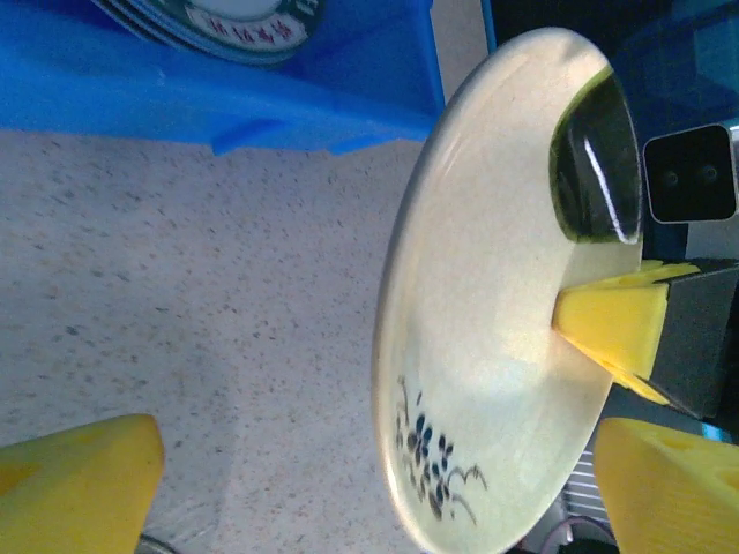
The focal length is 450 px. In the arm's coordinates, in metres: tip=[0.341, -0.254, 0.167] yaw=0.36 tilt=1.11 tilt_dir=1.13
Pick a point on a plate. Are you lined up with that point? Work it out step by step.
Plate: pixel (522, 204)
Going straight down, the gripper lands at: (375, 441)
Offset right in the picture ≈ 0.054 m
Offset up in the picture ≈ 0.064 m
Picture right, in the arm's axes = (cos(yaw), sin(yaw)) = (cos(0.36), sin(0.36)) = (0.936, 0.352)
Picture up, in the arm's axes = (-sin(yaw), cos(yaw)) = (-0.352, 0.936)
Move = offset right × picture right + offset up × picture up = 0.054 × (0.936, 0.352) + 0.064 × (-0.352, 0.936) = (0.028, 0.079) m
Target = tip + move = (0.341, -0.254) + (0.028, 0.079) = (0.369, -0.175) m
Distance to move = √(0.028² + 0.079²) = 0.084 m
Lined up (within 0.02 m)? 0.084 ≥ 0.02, so no
